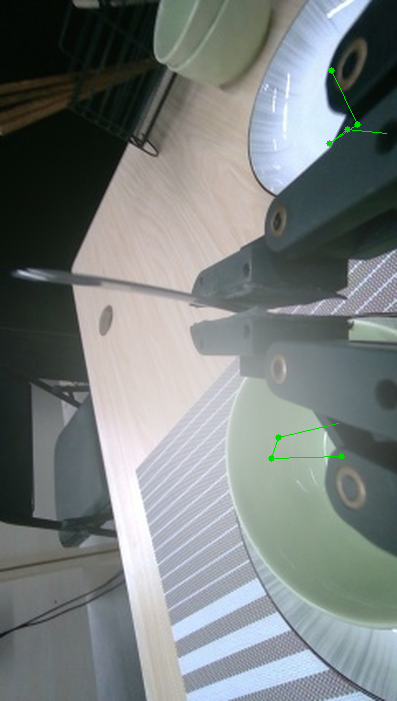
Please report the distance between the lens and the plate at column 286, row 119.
28.8 centimeters, roughly.

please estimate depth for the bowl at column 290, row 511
About 18.9 centimeters.

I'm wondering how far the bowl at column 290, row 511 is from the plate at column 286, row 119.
Looks like 29.0 centimeters.

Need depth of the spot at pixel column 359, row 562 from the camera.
That's 16.1 centimeters.

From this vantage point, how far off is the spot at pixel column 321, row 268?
Looks like 7.5 centimeters.

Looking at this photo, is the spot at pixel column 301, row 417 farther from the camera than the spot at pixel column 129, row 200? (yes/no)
no

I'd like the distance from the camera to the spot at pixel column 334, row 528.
The spot at pixel column 334, row 528 sits about 18.1 centimeters away.

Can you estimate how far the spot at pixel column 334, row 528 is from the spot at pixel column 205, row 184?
About 36.0 centimeters, straight-line.

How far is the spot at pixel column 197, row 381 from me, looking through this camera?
Approximately 35.2 centimeters.

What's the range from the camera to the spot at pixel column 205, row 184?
40.2 centimeters.

